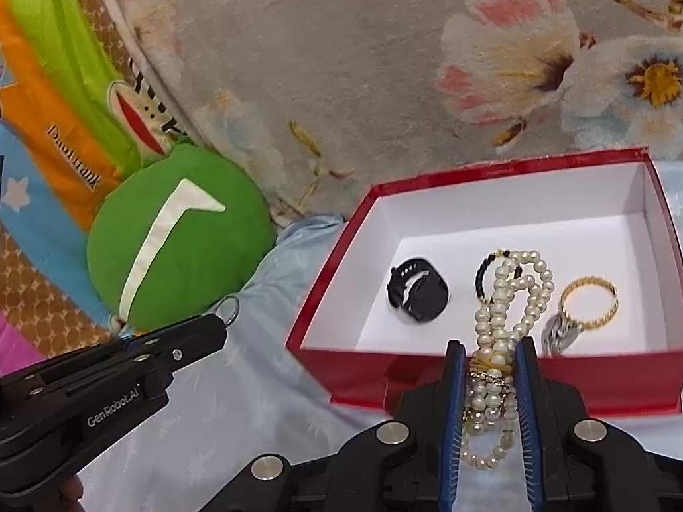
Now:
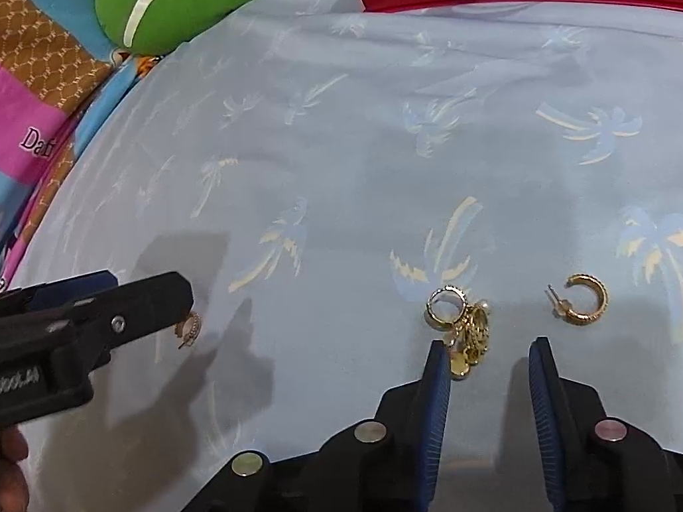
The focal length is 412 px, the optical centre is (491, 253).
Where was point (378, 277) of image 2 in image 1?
out of view
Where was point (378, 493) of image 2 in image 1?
on the gripper
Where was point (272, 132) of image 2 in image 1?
out of view
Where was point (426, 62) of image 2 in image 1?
hidden
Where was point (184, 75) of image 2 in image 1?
[183, 395]
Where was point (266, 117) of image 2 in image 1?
out of view
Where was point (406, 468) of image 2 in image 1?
on the gripper
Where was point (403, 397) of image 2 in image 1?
on the gripper
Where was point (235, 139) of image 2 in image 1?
out of view
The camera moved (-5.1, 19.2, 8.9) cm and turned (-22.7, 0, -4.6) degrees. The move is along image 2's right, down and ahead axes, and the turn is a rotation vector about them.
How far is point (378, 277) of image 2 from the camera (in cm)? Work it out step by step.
Match in image 1: out of view, so can't triangulate
Depth ≈ 16.0 cm
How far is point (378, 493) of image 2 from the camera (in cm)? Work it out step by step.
Match in image 1: it moves with the camera, so can't triangulate
Depth ≈ 6.0 cm
